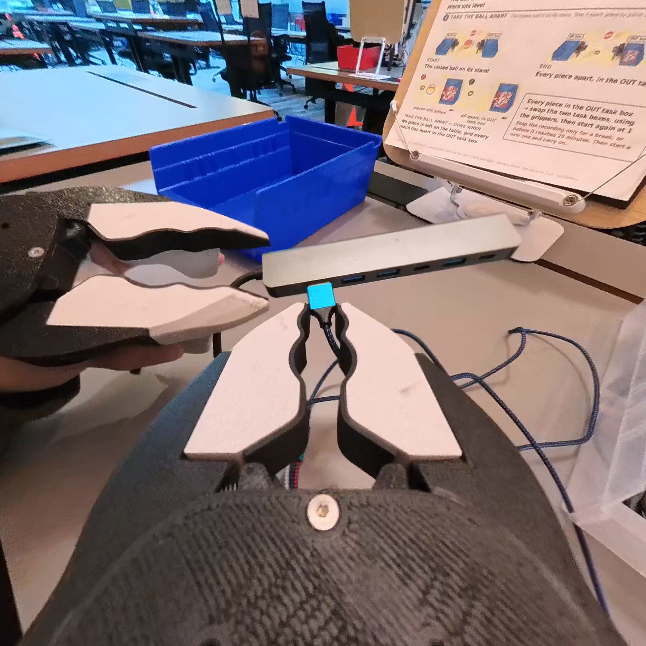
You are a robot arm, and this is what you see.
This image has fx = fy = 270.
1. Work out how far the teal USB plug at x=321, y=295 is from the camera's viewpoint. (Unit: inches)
~5.4 inches
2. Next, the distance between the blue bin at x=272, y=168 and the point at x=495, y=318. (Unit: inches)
~18.8 inches
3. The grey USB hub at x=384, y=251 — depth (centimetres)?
~14.2 centimetres
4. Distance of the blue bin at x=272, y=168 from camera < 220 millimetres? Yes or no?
no
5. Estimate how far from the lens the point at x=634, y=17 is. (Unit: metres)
~0.257 metres
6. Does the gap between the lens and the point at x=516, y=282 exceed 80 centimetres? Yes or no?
no
